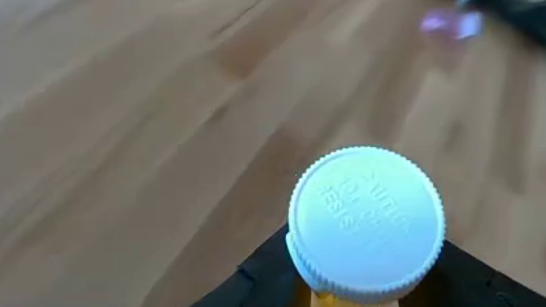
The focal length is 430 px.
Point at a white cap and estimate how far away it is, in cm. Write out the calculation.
Location: (366, 235)
Edge pixels: (334, 151), (394, 300)
Span in pixels = sqrt((394 - 334)^2 + (300 - 151)^2) = 161 px
Real span: about 2.9 cm
Depth = focal length * real span / span in pixels = 430 * 2.9 / 161 = 7.7 cm
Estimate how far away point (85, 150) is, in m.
0.263
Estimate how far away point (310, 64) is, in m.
0.386
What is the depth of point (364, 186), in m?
0.077
